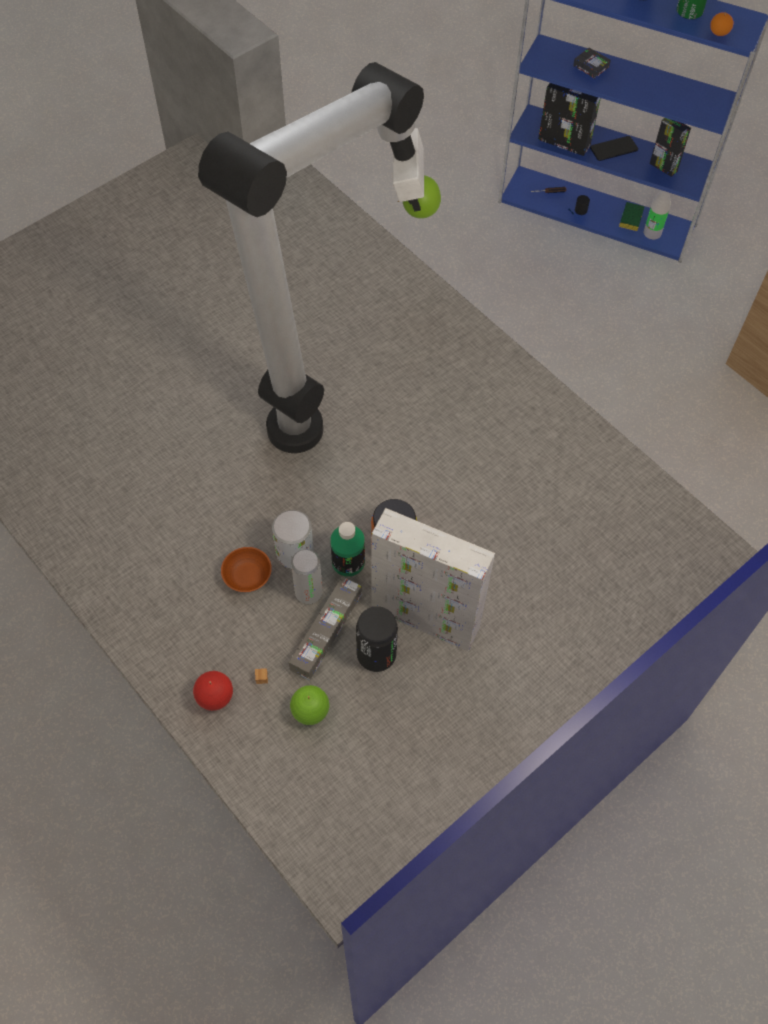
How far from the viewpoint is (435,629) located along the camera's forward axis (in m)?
2.072

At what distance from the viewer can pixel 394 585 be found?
1.994 metres

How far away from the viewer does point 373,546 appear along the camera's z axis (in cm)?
190.3

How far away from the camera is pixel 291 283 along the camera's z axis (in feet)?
8.310

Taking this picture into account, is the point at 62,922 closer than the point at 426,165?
Yes

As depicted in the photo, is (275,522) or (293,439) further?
(293,439)

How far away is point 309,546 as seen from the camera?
6.972 ft

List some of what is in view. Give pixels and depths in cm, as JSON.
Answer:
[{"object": "bowl", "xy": [246, 569], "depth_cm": 216.5}, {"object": "bottle", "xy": [347, 550], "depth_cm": 208.0}]

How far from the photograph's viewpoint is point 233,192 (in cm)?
163.1

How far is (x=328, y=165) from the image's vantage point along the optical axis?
3908mm

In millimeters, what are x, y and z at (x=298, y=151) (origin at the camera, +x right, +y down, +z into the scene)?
(-132, -558, 1719)

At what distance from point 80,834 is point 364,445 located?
1.251 meters

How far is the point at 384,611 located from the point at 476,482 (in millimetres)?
427

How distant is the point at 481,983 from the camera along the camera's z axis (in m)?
2.586

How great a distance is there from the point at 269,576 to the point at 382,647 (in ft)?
0.977

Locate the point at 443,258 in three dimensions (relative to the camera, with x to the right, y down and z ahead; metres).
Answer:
(0.198, -0.844, 3.698)

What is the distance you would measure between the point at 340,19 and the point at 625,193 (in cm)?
136.2

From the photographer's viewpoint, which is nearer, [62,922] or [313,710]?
[313,710]
